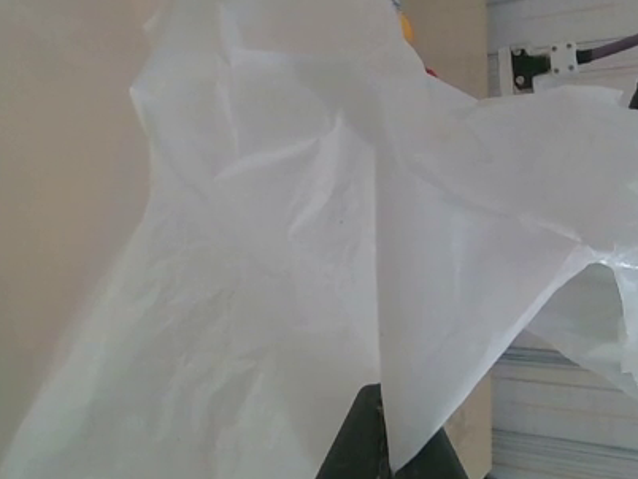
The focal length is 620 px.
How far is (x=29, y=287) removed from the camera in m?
0.272

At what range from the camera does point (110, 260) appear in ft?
0.980

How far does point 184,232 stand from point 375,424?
0.774ft

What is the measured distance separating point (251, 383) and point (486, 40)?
608 mm

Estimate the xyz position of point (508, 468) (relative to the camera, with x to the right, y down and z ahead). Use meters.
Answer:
(0.260, 0.313, 0.841)

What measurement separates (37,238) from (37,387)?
0.062 m

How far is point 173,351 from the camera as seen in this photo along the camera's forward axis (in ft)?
1.025

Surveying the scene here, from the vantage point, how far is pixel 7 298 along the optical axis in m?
0.264

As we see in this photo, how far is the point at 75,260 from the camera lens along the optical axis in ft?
0.948

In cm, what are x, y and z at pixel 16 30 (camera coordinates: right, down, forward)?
(-12.5, -8.7, 26.4)

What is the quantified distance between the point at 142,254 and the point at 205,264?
30mm

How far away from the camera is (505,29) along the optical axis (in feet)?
2.664

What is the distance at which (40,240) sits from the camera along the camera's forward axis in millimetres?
275

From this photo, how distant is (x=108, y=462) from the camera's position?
294 millimetres
